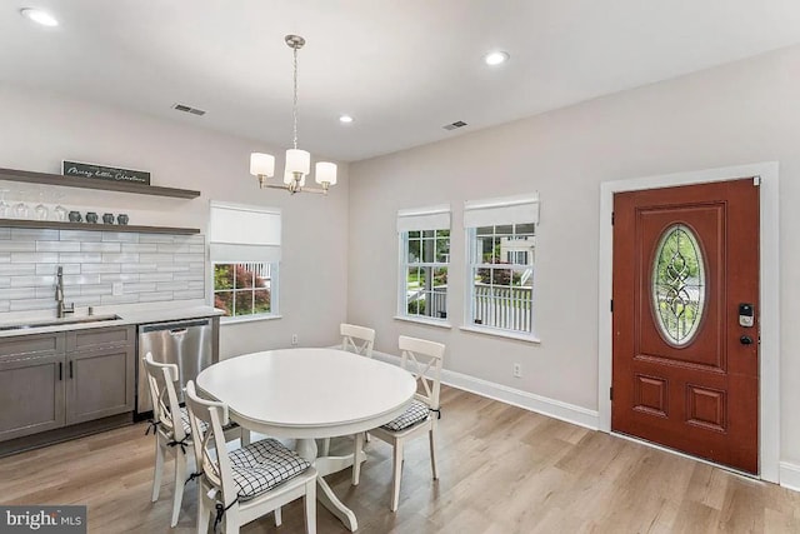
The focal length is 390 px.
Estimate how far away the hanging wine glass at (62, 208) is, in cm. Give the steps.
Edges: (61, 192), (61, 221)
Actual span ≈ 25.9 cm
Apparent span = 221 - 192 = 29 px
Distance = focal length × actual span / apparent span = 390 × 25.9 / 29 = 348.3 cm
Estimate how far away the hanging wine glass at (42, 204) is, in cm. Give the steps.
Edges: (40, 191), (42, 220)
Actual span ≈ 25.2 cm
Apparent span = √((42 - 40)² + (220 - 191)²) = 29 px
Distance = focal length × actual span / apparent span = 390 × 25.2 / 29 = 338.9 cm
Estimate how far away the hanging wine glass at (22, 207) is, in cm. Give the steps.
Edges: (20, 198), (20, 218)
Actual span ≈ 16.7 cm
Apparent span = 218 - 198 = 20 px
Distance = focal length × actual span / apparent span = 390 × 16.7 / 20 = 325.6 cm
